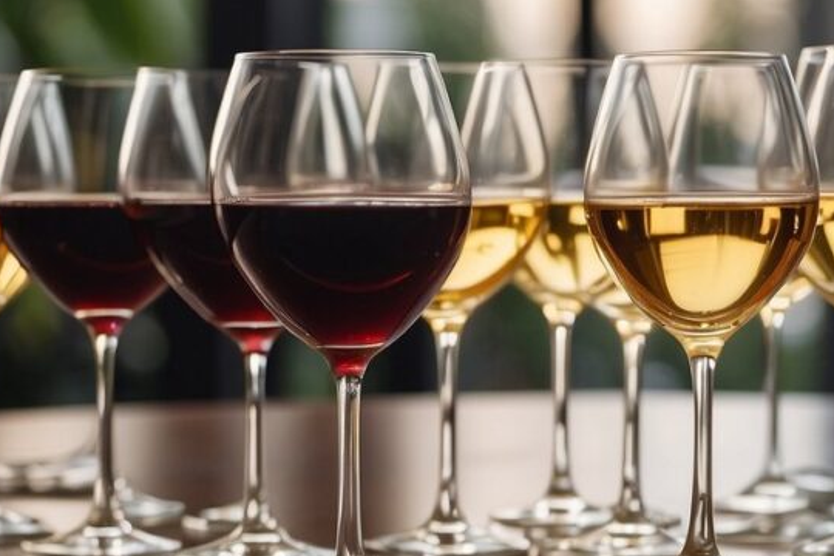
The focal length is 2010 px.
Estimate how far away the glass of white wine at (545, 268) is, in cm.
136.6
